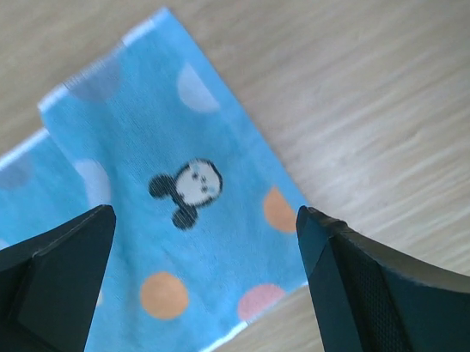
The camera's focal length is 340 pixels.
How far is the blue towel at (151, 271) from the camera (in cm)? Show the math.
Actual size ≈ 24.4 cm
Opposite edges: (45, 129), (210, 350)
Size in pixels = sqrt((210 - 45)^2 + (350 - 129)^2) = 276 px
Depth = focal length * actual size / size in pixels = 340 * 24.4 / 276 = 30.1 cm
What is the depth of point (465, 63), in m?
0.27
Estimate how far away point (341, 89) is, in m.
0.27
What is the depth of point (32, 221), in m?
0.30
